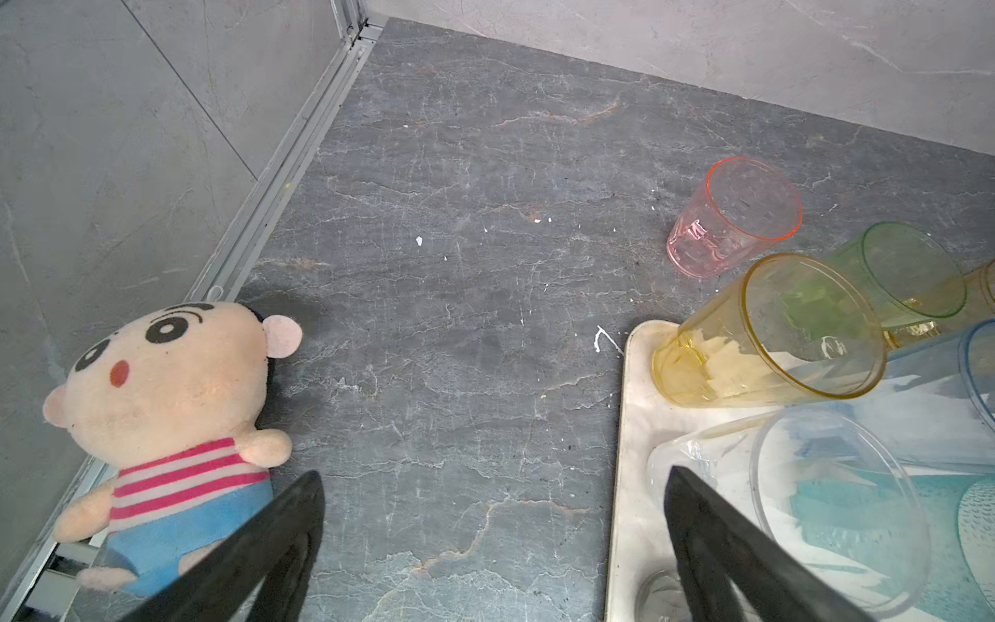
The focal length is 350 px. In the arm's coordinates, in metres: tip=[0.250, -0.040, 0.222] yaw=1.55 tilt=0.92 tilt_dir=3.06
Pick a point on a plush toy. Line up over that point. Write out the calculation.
Plush toy: pixel (160, 398)
Where the gripper would land: (477, 484)
Gap right in the picture ≈ -0.197 m
Gap up in the picture ≈ 0.045 m
Picture right, in the arm's axes = (cos(yaw), sin(yaw)) = (cos(1.55), sin(1.55)) = (0.021, 1.000)
Picture up, in the arm's axes = (-sin(yaw), cos(yaw)) = (-1.000, 0.021)
Move = gap right × picture right + gap up × picture up = -0.197 × (0.021, 1.000) + 0.045 × (-1.000, 0.021) = (-0.049, -0.196) m
Goal = tip + move = (0.250, -0.040) + (-0.049, -0.196) = (0.201, -0.236) m
Distance to move = √((-0.049)² + (-0.196)²) = 0.202 m
Lined up before moving (within 0.02 m)? 0.202 ≥ 0.02, so no
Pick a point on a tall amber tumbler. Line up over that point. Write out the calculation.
Tall amber tumbler: pixel (806, 320)
Where the gripper would land: (477, 484)
Gap right in the picture ≈ 0.218 m
Gap up in the picture ≈ 0.093 m
Picture right, in the arm's axes = (cos(yaw), sin(yaw)) = (cos(1.55), sin(1.55)) = (0.021, 1.000)
Picture up, in the arm's axes = (-sin(yaw), cos(yaw)) = (-1.000, 0.021)
Move = gap right × picture right + gap up × picture up = 0.218 × (0.021, 1.000) + 0.093 × (-1.000, 0.021) = (-0.088, 0.220) m
Goal = tip + move = (0.250, -0.040) + (-0.088, 0.220) = (0.162, 0.180) m
Distance to move = √((-0.088)² + 0.220²) = 0.237 m
Lined up before moving (within 0.02 m)? 0.237 ≥ 0.02, so no
